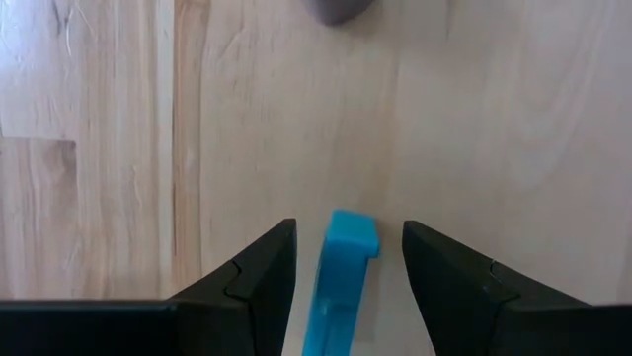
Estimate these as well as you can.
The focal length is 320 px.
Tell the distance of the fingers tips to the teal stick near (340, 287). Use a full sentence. Right now, the teal stick near (340, 287) is 1.7 cm from the gripper tips.
